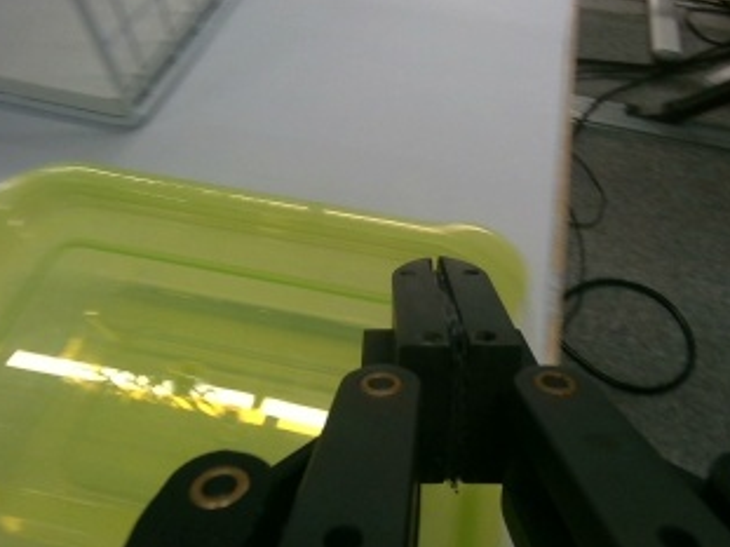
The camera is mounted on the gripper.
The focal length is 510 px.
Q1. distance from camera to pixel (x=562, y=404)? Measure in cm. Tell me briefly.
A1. 6.6 cm or so.

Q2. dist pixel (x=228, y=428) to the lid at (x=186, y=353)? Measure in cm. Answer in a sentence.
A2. My estimate is 3.1 cm.

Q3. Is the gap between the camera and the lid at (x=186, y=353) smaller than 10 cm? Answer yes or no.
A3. no

